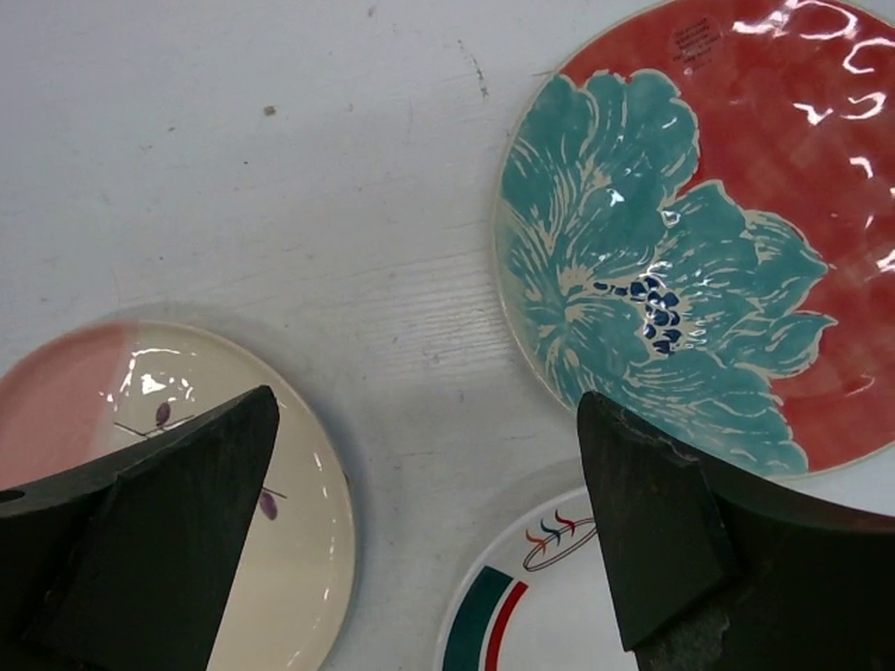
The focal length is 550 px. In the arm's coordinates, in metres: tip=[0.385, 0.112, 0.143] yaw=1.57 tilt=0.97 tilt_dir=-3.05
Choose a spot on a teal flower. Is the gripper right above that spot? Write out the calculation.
Teal flower: pixel (653, 297)
Spot straight below the gripper: (469, 396)
Offset right in the picture: about 0.086 m
Offset up in the picture: about 0.046 m
Picture right, in the arm's axes = (cos(yaw), sin(yaw)) = (cos(1.57), sin(1.57)) = (0.001, 1.000)
Picture up, in the arm's axes = (-sin(yaw), cos(yaw)) = (-1.000, 0.001)
Move = offset right * picture right + offset up * picture up = 0.086 * (0.001, 1.000) + 0.046 * (-1.000, 0.001) = (-0.046, 0.086) m
Goal = tip + move = (0.385, 0.112) + (-0.046, 0.086) = (0.339, 0.198) m
Length of the move = sqrt((-0.046)^2 + 0.086^2) = 0.098 m
Lined up (within 0.02 m)? 0.098 >= 0.02, so no
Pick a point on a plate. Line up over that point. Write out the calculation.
Plate: pixel (109, 385)
Spot straight below the gripper: (469, 396)
Offset right in the picture: about -0.176 m
Offset up in the picture: about 0.003 m
Picture right, in the arm's axes = (cos(yaw), sin(yaw)) = (cos(1.57), sin(1.57)) = (0.001, 1.000)
Picture up, in the arm's axes = (-sin(yaw), cos(yaw)) = (-1.000, 0.001)
Move = offset right * picture right + offset up * picture up = -0.176 * (0.001, 1.000) + 0.003 * (-1.000, 0.001) = (-0.003, -0.176) m
Goal = tip + move = (0.385, 0.112) + (-0.003, -0.176) = (0.382, -0.064) m
Length of the move = sqrt((-0.003)^2 + (-0.176)^2) = 0.176 m
Lined up before moving (within 0.02 m)? 0.176 >= 0.02, so no
